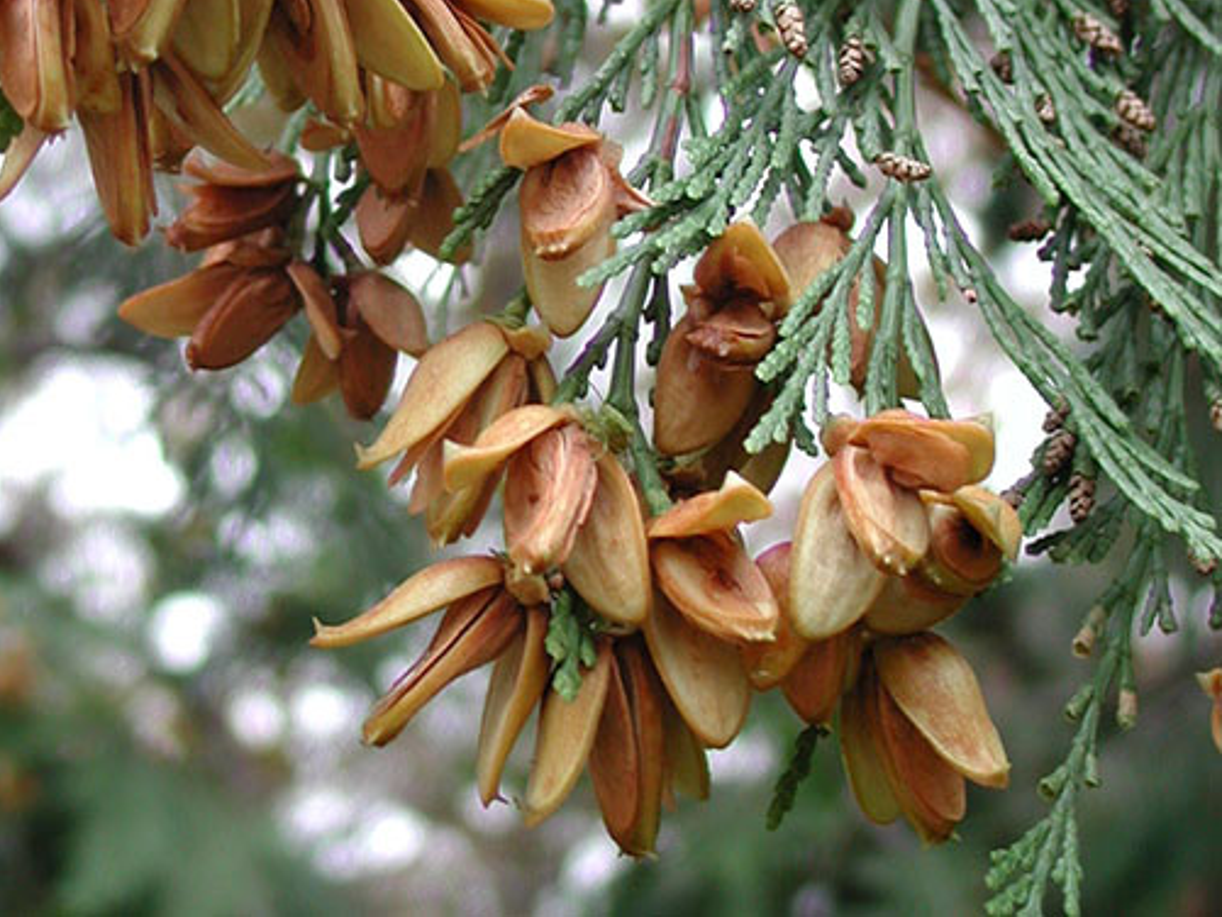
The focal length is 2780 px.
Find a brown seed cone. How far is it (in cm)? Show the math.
Location: (630, 752)
Edge pixels: (630, 637), (632, 857)
Span in the image = √((632 - 630)² + (857 - 637)²) = 220 px
Physical span ≈ 2.5 cm
Distance from the camera = focal length × physical span / span in the image = 2780 × 2.5 / 220 = 31.6 cm
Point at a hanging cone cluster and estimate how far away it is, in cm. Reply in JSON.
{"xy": [376, 25], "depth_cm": 32.0}
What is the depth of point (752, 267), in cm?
32.6
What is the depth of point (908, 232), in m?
0.356
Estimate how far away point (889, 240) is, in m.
0.351
